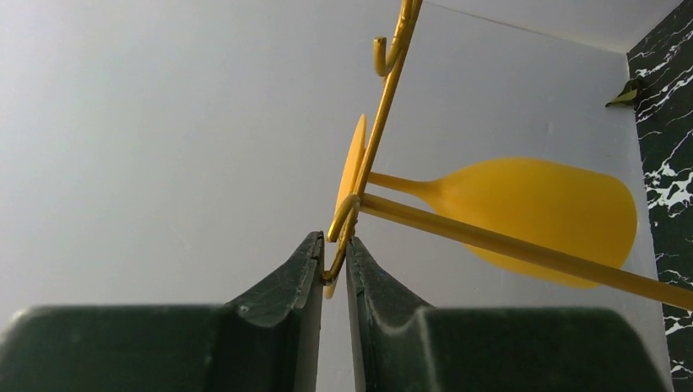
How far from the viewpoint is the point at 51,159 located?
0.37 m

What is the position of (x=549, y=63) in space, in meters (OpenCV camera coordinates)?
(0.286, -0.186, 0.514)

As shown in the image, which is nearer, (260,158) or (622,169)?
(260,158)

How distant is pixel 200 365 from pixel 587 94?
597mm

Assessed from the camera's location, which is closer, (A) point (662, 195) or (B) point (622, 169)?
(A) point (662, 195)

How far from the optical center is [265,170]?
1.278 feet

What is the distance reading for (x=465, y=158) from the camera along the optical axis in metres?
0.43

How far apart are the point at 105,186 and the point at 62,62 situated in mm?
177

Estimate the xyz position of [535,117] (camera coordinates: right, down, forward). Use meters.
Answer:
(0.243, -0.101, 0.472)

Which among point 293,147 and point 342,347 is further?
point 293,147

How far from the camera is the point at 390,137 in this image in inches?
16.81

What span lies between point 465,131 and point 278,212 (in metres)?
0.25

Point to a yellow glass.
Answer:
(538, 215)

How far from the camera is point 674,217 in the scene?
383 mm

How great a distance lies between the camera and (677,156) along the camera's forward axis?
0.40m

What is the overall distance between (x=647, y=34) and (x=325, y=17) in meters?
0.44

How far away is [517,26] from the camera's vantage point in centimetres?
53.6

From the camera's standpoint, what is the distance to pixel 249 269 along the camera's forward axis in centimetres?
34.4
